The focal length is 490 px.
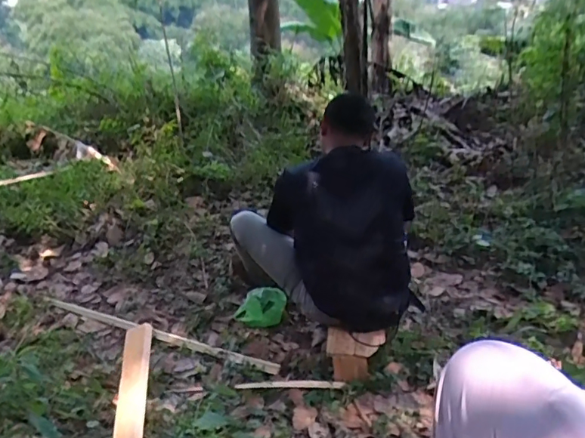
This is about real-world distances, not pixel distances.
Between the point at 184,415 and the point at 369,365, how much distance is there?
0.619 metres

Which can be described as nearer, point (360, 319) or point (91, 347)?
point (360, 319)

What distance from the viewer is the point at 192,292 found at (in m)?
2.186

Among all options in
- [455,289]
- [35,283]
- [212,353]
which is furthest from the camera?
[35,283]

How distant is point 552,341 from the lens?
62.67 inches

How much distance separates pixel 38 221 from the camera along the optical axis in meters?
2.648

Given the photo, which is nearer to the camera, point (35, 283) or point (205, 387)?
point (205, 387)

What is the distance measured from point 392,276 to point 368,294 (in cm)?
12.9

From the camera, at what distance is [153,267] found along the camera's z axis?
7.951 ft

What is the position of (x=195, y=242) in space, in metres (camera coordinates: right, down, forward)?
(-0.478, 0.113, 2.408)

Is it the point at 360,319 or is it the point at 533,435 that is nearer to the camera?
the point at 533,435

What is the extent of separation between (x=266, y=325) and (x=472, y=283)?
87.6 cm

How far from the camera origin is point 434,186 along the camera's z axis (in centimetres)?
276.1

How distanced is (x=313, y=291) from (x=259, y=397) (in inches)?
14.98

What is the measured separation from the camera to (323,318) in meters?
1.722

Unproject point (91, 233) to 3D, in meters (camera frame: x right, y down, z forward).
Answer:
(-1.118, 0.082, 2.728)

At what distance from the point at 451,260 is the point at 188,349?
1.188m

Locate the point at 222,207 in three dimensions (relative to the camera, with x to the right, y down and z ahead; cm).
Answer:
(-42.0, -7.0, 294.0)

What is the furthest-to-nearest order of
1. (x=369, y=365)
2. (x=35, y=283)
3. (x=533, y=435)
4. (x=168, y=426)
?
1. (x=35, y=283)
2. (x=369, y=365)
3. (x=168, y=426)
4. (x=533, y=435)

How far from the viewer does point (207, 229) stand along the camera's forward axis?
2.673 metres

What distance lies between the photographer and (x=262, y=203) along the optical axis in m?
2.949

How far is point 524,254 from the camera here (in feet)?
6.693

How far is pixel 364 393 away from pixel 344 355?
0.131 m
